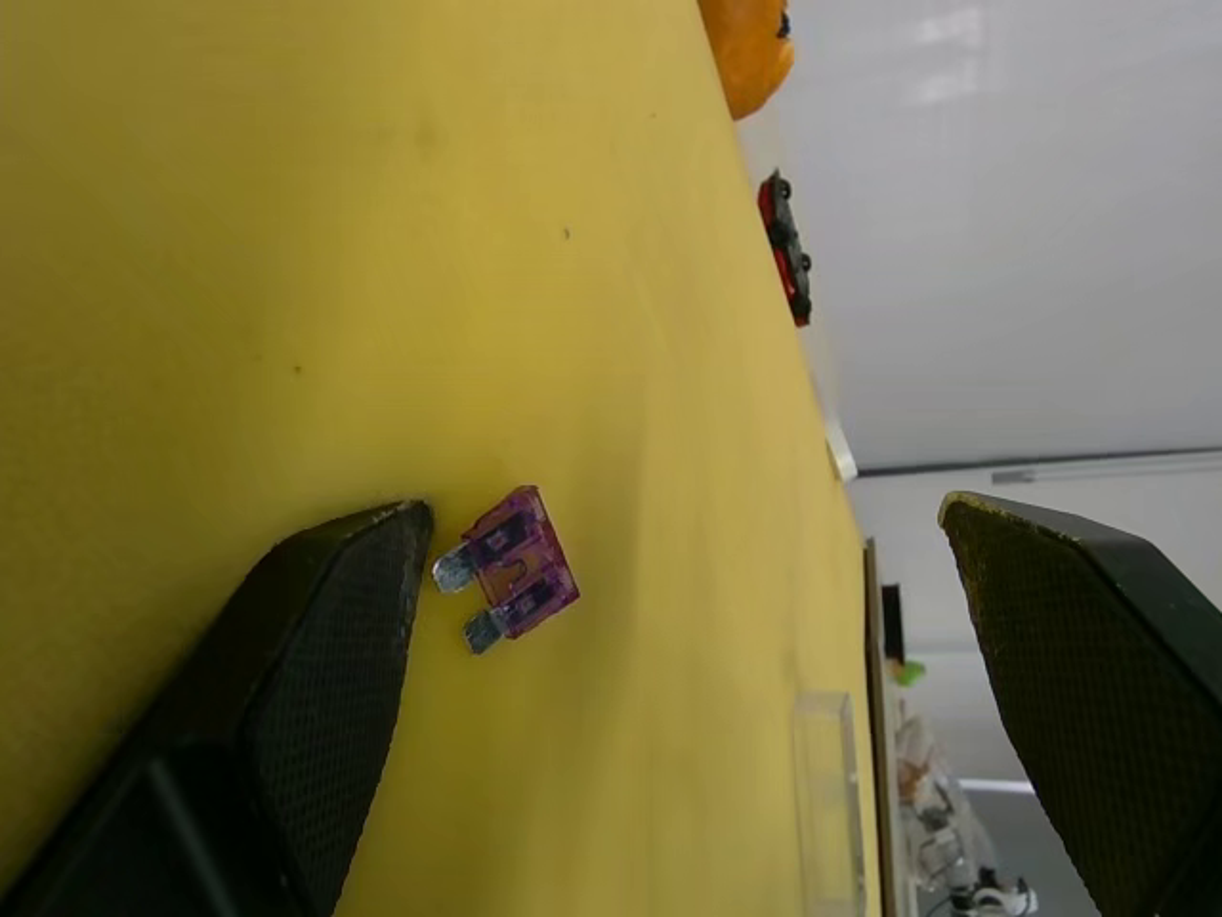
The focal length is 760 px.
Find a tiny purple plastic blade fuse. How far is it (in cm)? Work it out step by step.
Location: (510, 568)
Edge pixels: (477, 519), (535, 625)
Size in pixels = sqrt((535 - 477)**2 + (625 - 519)**2) = 121 px
Actual size ~ 1.7 cm
Distance from the camera = focal length * actual size / size in pixels = 760 * 1.7 / 121 = 10.7 cm
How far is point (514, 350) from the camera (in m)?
0.133
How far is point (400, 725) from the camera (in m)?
0.089
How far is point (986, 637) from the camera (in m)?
0.089
